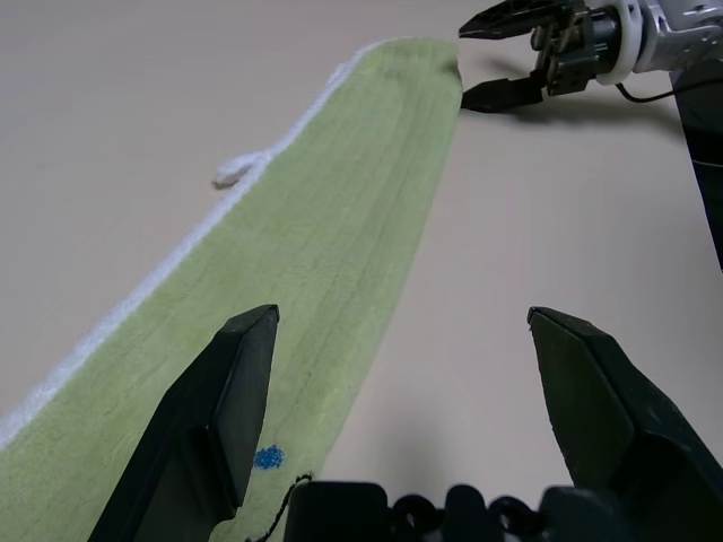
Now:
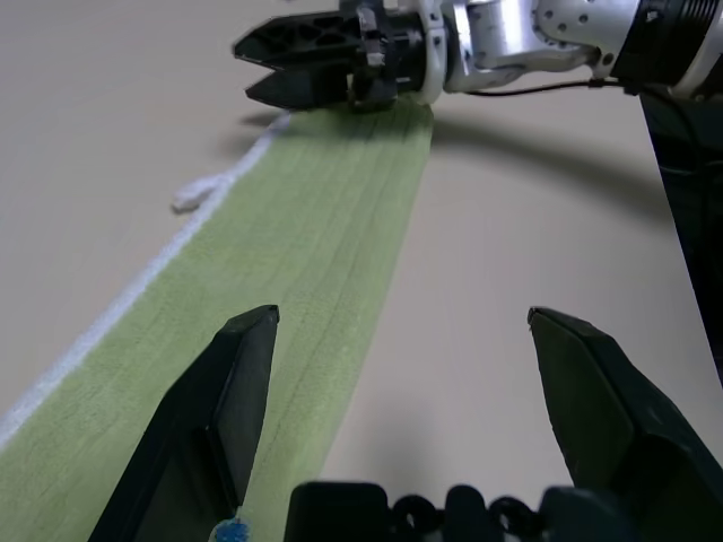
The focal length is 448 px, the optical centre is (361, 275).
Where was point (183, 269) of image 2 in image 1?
[224, 235]
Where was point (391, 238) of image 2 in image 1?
[418, 212]
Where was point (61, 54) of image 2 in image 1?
[116, 46]
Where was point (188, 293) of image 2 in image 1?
[228, 255]
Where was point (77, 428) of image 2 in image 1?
[132, 366]
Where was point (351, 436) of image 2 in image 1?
[375, 387]
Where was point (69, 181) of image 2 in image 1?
[123, 158]
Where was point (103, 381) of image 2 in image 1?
[154, 328]
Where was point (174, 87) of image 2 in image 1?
[217, 74]
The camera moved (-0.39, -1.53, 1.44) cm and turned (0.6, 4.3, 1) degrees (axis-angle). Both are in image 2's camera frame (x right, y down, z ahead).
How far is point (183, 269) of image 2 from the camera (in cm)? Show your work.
Match in image 1: (224, 235)
Lens distortion: small
Corrected for the turn = (224, 235) rotated by (-0.6, -4.3, -1) degrees = (186, 241)
Shift in y = 241 - 269 = -28 px
Pixels from centre = 241 - 275 = -34 px
Depth = (focal length × move down - pixels from centre × move ahead) / shift = (448 × (-1.53) - (-34) × 1.44) / (-28) = (-685.44 - (-48.96)) / (-28) = -636.48 / (-28) = 22.7 cm
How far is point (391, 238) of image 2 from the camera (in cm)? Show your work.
Match in image 1: (418, 212)
Lens distortion: small
Corrected for the turn = (418, 212) rotated by (-0.6, -4.3, -1) degrees = (383, 216)
Shift in y = 216 - 238 = -22 px
Pixels from centre = 216 - 275 = -59 px
Depth = (focal length × move down - pixels from centre × move ahead) / shift = (448 × (-1.53) - (-59) × 1.44) / (-22) = (-685.44 - (-84.96)) / (-22) = -600.48 / (-22) = 27.3 cm
